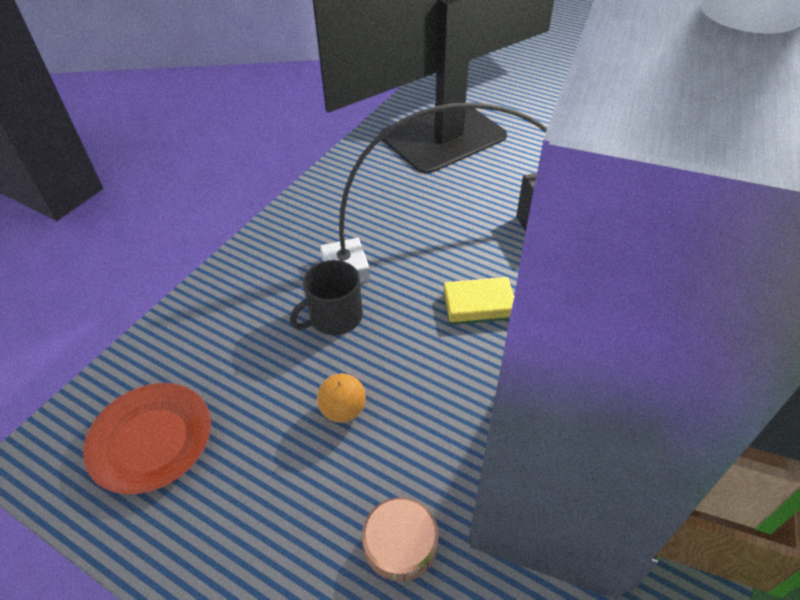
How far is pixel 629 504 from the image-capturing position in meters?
0.51

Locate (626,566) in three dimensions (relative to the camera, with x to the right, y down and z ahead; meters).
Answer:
(0.221, 0.260, 0.600)

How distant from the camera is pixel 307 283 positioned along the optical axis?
0.90 meters

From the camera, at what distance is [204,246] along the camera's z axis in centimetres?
208.8

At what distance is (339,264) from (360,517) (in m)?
0.36

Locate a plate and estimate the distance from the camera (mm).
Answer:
(147, 438), 800 mm

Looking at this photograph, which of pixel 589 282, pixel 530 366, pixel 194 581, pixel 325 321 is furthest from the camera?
pixel 325 321

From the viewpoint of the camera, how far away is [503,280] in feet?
3.10

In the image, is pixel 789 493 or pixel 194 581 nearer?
pixel 789 493

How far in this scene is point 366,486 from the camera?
75.6cm

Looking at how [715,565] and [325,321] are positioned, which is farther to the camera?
[325,321]

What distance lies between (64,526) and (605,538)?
2.006ft

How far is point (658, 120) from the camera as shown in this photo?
1.019ft

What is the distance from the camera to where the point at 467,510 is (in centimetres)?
73.5

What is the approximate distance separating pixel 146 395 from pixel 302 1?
7.824 feet

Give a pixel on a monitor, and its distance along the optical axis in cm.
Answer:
(414, 50), 106.4 cm

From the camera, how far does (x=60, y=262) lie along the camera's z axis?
204.7 cm

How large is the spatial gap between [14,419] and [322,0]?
4.623ft

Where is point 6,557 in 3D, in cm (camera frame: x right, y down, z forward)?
(-90.4, 59.1, 141.1)
